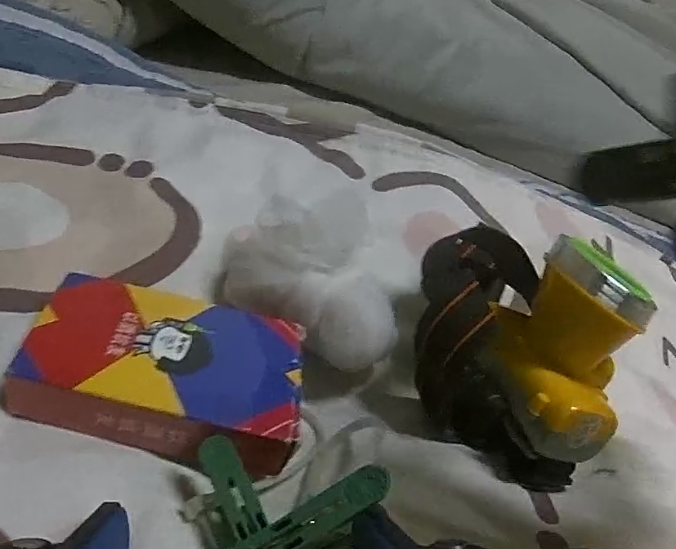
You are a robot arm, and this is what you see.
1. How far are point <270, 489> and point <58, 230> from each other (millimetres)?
about 138 mm
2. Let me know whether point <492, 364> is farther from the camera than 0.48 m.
no
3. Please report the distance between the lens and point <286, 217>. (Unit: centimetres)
about 29.1 cm
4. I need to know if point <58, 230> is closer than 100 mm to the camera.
no
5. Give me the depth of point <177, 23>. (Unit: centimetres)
about 49.9 cm
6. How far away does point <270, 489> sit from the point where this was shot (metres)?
about 0.179 m
